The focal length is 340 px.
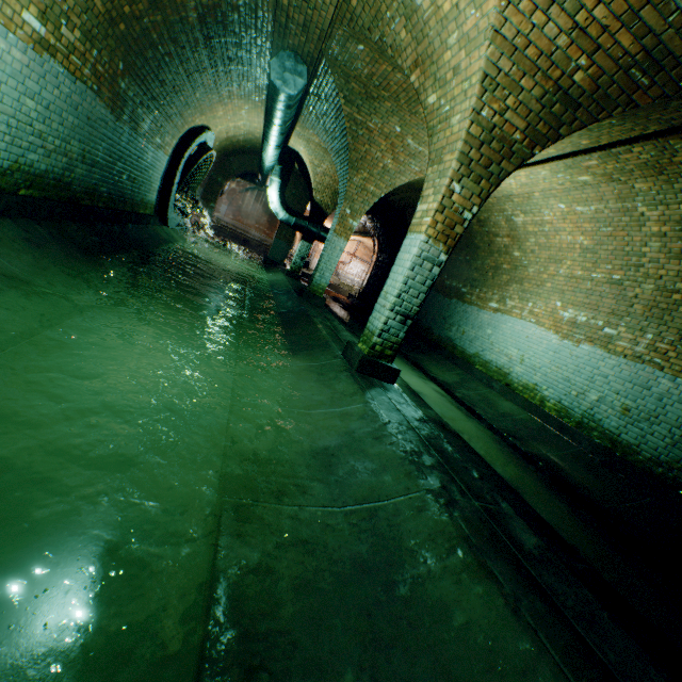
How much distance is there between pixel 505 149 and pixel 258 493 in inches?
167

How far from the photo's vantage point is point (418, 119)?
672 centimetres

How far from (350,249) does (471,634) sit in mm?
33996

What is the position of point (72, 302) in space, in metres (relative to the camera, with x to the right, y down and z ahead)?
(-2.73, -0.40, 3.48)

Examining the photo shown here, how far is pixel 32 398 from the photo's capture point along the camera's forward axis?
7.16ft

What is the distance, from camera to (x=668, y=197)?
17.4ft

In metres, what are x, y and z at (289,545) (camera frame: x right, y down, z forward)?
(-0.27, 1.08, 1.80)

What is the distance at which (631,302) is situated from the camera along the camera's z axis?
6.40 m

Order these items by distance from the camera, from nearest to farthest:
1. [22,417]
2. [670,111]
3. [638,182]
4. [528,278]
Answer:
[22,417]
[670,111]
[638,182]
[528,278]

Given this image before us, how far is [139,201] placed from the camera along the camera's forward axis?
28.0 feet

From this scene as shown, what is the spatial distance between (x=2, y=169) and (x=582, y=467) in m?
9.17

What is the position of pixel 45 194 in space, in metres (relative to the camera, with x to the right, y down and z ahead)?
(-4.19, -2.08, 4.83)

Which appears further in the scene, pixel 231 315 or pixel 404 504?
pixel 231 315

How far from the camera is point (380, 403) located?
360 cm

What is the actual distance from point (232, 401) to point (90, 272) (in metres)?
3.12

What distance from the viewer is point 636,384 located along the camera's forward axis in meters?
5.98

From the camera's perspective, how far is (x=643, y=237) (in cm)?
601

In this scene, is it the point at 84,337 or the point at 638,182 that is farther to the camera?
the point at 638,182

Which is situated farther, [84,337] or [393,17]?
[393,17]

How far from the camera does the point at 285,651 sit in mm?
1320

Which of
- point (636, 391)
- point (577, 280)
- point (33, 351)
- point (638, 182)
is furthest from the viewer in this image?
point (577, 280)

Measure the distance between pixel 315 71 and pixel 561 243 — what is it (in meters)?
6.35

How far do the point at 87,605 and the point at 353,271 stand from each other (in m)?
34.3
